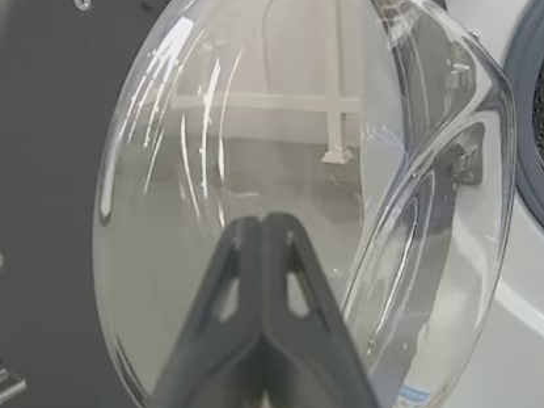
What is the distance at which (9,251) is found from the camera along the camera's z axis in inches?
8.60

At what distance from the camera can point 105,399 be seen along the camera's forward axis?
26.9 centimetres

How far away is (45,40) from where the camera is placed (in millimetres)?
214

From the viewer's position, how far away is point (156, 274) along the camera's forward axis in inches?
10.28

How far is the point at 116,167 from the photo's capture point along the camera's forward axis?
0.251 meters

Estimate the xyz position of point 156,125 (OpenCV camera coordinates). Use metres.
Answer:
(-0.045, -0.031, 0.251)

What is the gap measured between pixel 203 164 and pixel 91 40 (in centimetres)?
6.7

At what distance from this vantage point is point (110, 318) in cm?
26.4

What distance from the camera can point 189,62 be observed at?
25.3cm

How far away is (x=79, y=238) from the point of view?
0.244 metres

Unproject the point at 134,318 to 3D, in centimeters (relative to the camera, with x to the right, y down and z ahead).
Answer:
(-5.5, 4.5, 26.5)

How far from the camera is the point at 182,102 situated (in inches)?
10.00

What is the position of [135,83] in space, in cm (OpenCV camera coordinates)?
(-5.4, -4.7, 25.0)
